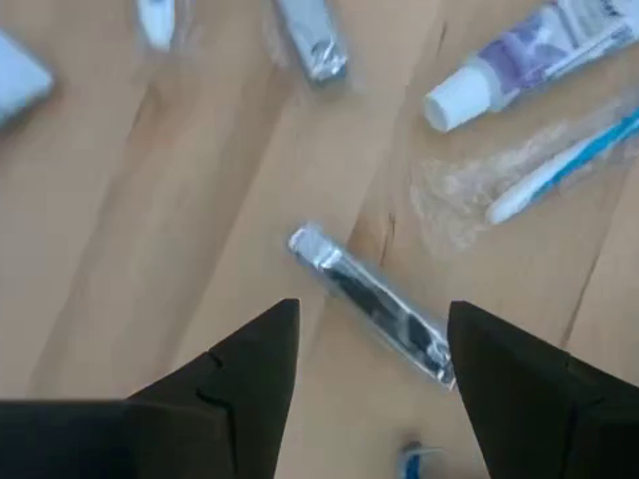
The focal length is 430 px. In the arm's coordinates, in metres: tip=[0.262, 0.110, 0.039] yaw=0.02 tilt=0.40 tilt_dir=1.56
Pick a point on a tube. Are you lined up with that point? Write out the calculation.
Tube: pixel (574, 31)
Going straight down, the gripper lands at: (368, 298)
Offset right in the picture ≈ 0.073 m
Offset up in the picture ≈ 0.097 m
Picture right, in the arm's axes = (cos(yaw), sin(yaw)) = (cos(0.02), sin(0.02)) = (1.000, 0.020)
Picture up, in the arm's axes = (-sin(yaw), cos(yaw)) = (-0.020, 1.000)
Move = offset right × picture right + offset up × picture up = 0.073 × (1.000, 0.020) + 0.097 × (-0.020, 1.000) = (0.071, 0.098) m
New position = tip + move = (0.262, 0.110) + (0.071, 0.098) = (0.333, 0.208) m
Length of the move = √(0.071² + 0.098²) = 0.121 m
Lined up (within 0.02 m)? 0.121 ≥ 0.02, so no
